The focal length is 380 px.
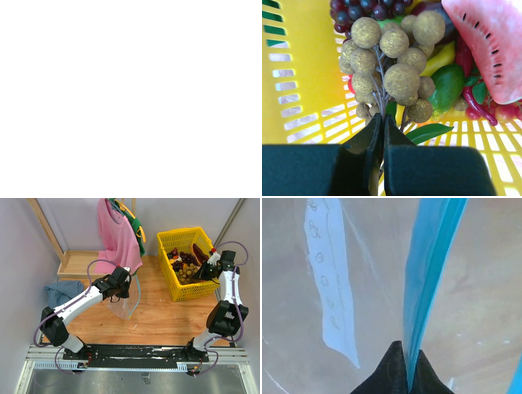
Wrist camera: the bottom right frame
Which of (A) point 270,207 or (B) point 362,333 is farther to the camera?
(B) point 362,333

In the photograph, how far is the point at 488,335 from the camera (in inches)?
13.25

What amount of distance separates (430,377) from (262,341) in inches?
8.62

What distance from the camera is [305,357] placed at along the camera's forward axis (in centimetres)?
30.5

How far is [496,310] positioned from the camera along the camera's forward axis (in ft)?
1.093

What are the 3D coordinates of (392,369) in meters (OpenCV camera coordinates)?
(0.000, 0.022, 0.115)

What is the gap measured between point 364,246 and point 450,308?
90mm

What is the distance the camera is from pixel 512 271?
0.329 m

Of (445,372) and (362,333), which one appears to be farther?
(445,372)

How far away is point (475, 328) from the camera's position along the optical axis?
33.3 cm

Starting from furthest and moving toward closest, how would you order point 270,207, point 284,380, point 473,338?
point 473,338, point 284,380, point 270,207

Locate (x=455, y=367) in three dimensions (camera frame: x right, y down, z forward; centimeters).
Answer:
(5.6, 6.4, 33.6)

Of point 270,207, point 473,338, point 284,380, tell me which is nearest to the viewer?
point 270,207

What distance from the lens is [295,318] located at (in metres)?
0.299

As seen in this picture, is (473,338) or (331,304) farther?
(473,338)

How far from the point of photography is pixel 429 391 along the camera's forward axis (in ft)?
0.317

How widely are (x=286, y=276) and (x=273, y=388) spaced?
9.0cm

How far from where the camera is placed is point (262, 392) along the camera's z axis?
0.998ft

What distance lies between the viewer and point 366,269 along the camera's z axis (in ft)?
0.975

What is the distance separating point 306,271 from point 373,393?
0.696ft

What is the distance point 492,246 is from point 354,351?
0.474ft

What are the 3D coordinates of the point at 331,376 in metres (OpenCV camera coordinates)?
(-0.049, 0.065, 0.311)

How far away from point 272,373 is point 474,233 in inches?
7.81
